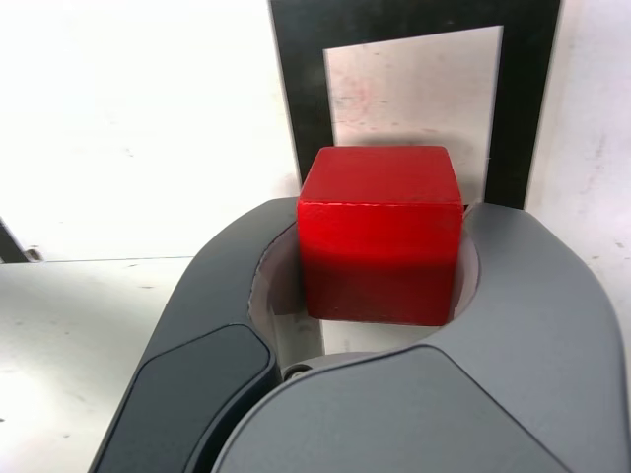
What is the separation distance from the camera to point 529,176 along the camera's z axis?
160 mm

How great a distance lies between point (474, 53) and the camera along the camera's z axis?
13.7 centimetres

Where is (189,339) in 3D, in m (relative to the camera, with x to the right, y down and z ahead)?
(-0.024, 0.020, 0.074)

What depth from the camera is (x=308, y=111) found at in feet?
0.51

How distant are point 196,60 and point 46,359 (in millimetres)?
256

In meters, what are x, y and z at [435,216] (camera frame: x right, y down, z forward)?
(0.029, -0.005, 0.091)

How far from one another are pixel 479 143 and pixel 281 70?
84 millimetres

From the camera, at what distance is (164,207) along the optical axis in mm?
192

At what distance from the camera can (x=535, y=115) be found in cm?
14.6

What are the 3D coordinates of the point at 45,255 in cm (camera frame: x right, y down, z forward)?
(-15.5, 1.1, 22.1)

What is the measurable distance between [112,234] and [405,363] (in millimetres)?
190

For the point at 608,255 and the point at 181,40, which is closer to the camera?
the point at 181,40

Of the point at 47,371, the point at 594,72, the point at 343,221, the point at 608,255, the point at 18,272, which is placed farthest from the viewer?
the point at 47,371

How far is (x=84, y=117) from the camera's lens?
0.17 m

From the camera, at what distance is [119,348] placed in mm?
262

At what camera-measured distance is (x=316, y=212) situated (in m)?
0.10

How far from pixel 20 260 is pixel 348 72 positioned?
21.7 cm

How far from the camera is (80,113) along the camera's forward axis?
0.554ft

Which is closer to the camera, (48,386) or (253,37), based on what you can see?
(253,37)

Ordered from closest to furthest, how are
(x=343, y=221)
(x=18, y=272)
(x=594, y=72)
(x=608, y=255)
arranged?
(x=343, y=221)
(x=594, y=72)
(x=608, y=255)
(x=18, y=272)

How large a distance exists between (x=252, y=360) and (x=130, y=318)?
0.674 ft

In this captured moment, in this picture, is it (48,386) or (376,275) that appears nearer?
(376,275)
